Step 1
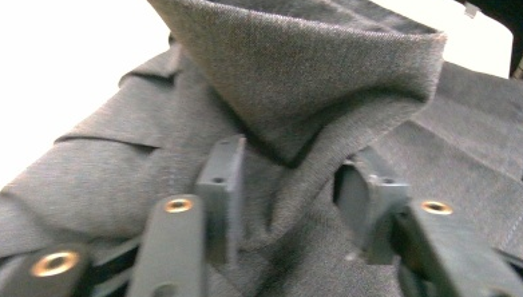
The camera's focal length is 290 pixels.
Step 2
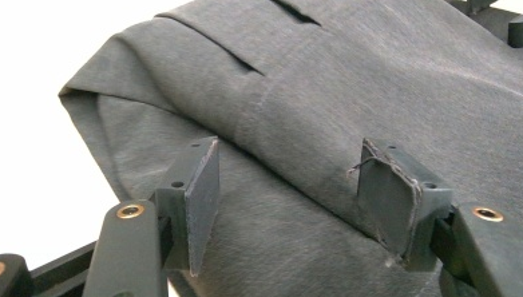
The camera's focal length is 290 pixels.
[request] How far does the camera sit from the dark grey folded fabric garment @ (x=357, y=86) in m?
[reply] 0.135 metres.
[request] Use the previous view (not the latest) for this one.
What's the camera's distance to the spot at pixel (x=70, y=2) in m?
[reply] 0.234 metres.
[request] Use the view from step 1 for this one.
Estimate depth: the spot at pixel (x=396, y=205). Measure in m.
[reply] 0.077 metres.
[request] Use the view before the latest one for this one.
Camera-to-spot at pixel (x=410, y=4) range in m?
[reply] 0.365 metres.
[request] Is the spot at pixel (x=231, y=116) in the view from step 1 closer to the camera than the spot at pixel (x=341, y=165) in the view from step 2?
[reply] No.
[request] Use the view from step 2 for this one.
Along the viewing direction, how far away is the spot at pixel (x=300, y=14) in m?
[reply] 0.160 metres.
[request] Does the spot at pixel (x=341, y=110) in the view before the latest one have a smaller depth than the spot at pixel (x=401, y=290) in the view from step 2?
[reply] No.
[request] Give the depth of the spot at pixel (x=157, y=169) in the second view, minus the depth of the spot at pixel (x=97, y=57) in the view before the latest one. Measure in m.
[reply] -0.088 metres.
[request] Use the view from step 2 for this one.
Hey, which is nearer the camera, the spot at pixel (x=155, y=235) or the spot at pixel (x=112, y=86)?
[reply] The spot at pixel (x=155, y=235).
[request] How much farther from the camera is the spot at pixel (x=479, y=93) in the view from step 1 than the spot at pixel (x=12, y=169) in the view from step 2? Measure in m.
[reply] 0.079 metres.
